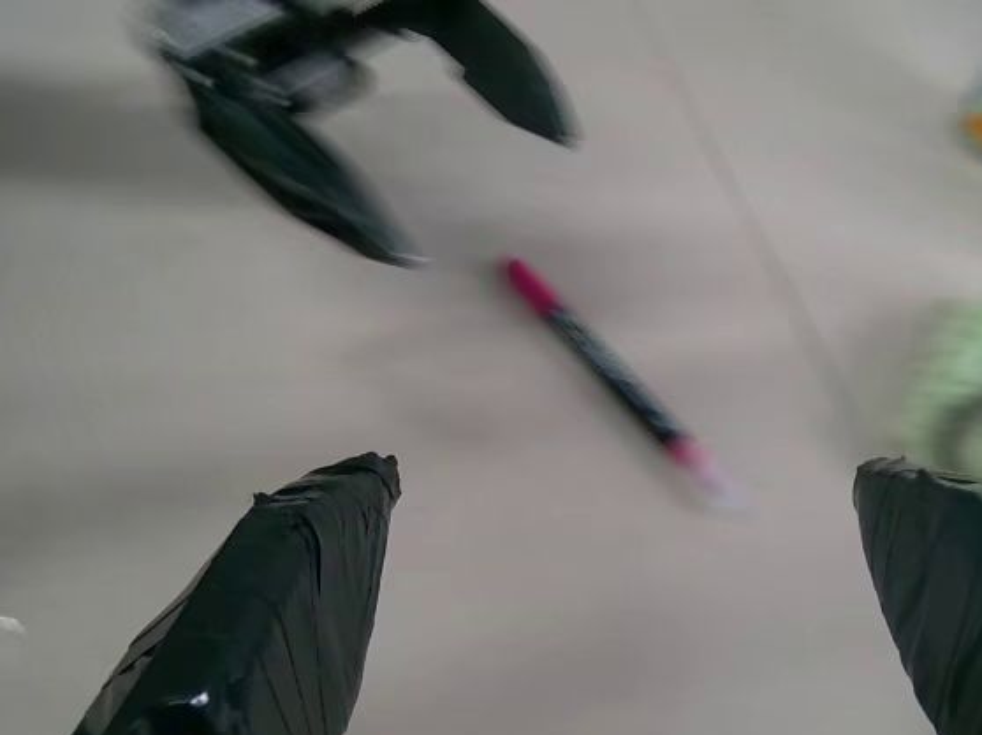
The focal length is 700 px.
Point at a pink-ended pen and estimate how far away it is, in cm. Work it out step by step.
Pixel: (623, 385)
Endpoints: (508, 260), (737, 507)
Apparent span = √((737 - 508)² + (507 - 260)²) = 337 px
Physical span ≈ 13.9 cm
Depth = focal length × physical span / apparent span = 700 × 13.9 / 337 = 28.9 cm
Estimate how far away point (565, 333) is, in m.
0.286
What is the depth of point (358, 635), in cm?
8.6
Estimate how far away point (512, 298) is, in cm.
29.7
